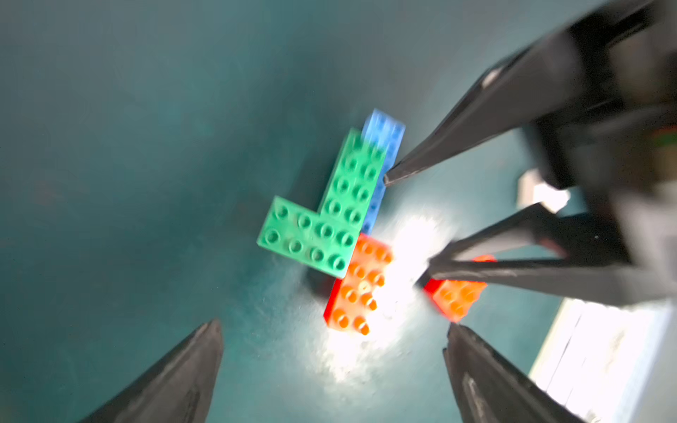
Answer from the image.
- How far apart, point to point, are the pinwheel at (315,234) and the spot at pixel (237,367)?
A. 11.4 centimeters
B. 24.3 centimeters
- A
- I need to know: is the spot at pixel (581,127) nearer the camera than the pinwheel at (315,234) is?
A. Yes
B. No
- A
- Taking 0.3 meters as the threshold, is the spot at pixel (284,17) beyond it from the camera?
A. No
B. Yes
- A
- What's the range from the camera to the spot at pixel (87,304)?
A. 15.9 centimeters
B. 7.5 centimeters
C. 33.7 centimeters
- A
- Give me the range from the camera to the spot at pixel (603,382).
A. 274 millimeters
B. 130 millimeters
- A
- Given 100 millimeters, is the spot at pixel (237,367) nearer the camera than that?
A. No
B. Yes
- A
